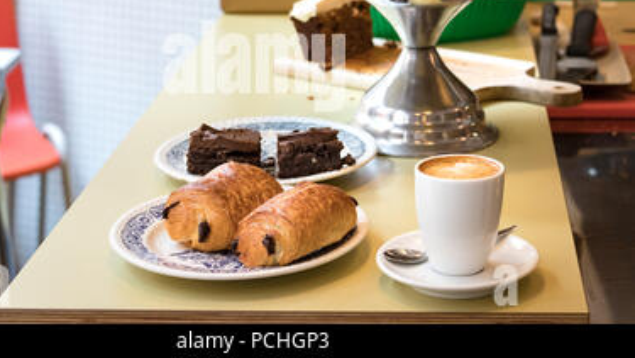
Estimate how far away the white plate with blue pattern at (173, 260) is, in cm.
109.4
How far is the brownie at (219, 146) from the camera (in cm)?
130.5
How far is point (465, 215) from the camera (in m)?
1.030
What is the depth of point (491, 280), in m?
1.047
